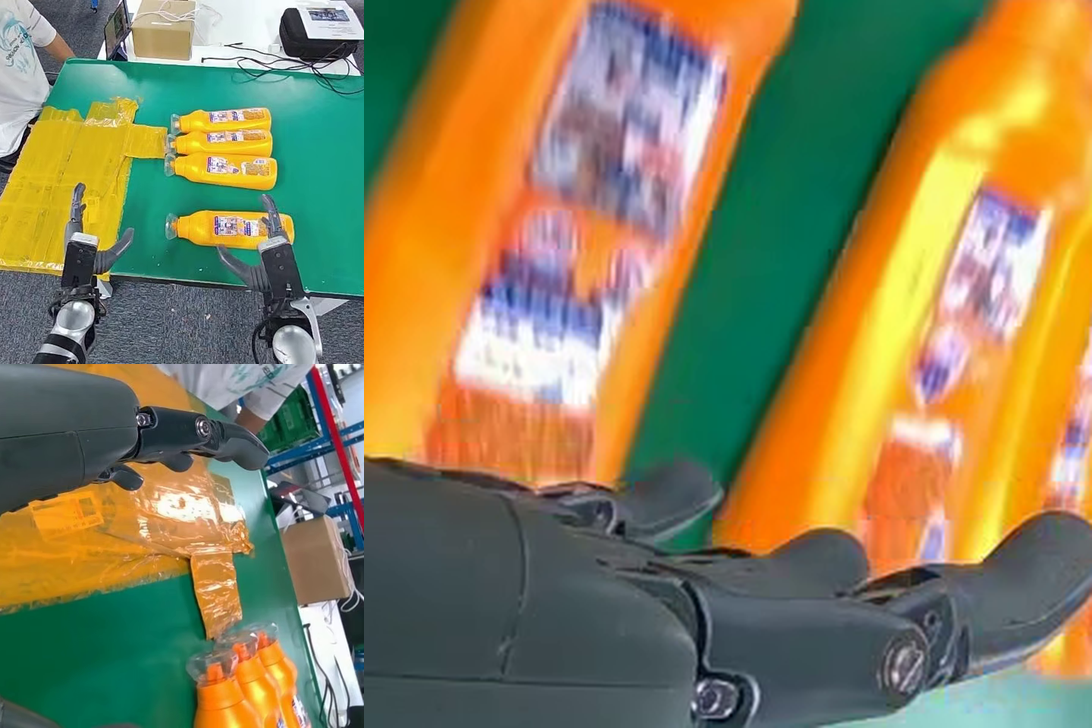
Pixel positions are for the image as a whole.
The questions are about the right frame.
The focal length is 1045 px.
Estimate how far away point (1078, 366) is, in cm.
41.8
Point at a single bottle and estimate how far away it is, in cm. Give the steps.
Position in the image: (551, 119)
Edges: (444, 34), (735, 146)
Apparent size = √((735 - 444)² + (146 - 34)²) = 312 px
Real size ≈ 7.7 cm
Distance = focal length · real size / apparent size = 1045 · 7.7 / 312 = 25.8 cm
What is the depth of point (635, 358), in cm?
26.7
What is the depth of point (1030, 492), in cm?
41.2
